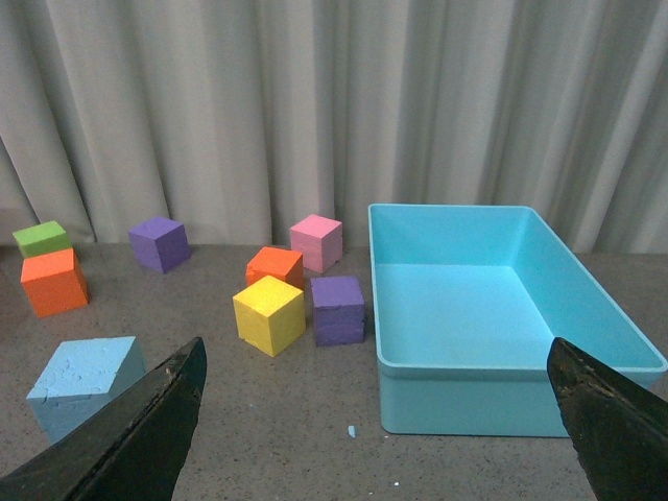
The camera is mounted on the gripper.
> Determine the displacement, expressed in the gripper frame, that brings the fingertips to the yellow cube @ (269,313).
8.1cm to the left, then 21.5cm down, then 28.9cm forward
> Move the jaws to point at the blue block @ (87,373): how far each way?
20.5cm to the left, then 17.4cm down
